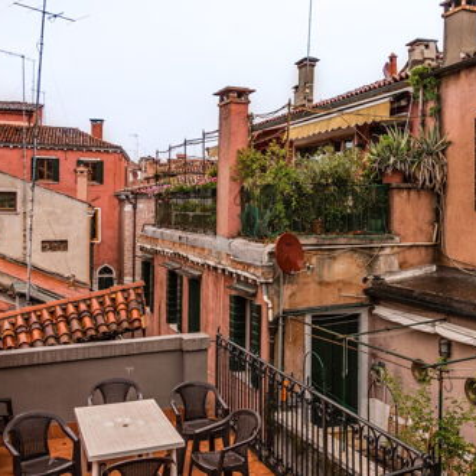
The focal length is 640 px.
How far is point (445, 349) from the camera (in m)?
10.27
